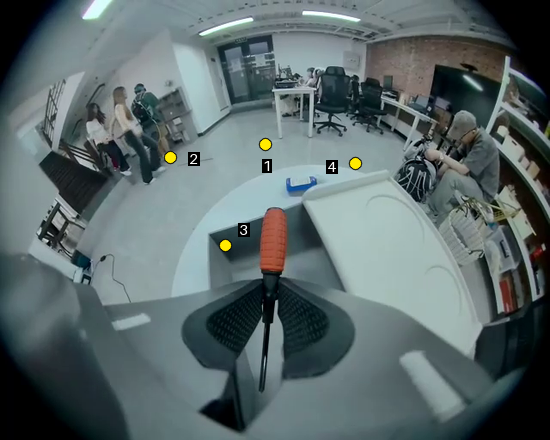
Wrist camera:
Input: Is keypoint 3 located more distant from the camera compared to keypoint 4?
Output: no
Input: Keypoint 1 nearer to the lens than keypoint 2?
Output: yes
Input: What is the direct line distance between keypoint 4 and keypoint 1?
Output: The actual distance between keypoint 4 and keypoint 1 is close to 1309 mm.
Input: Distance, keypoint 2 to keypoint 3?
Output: As the crow flies, keypoint 2 to keypoint 3 is 3117 mm.
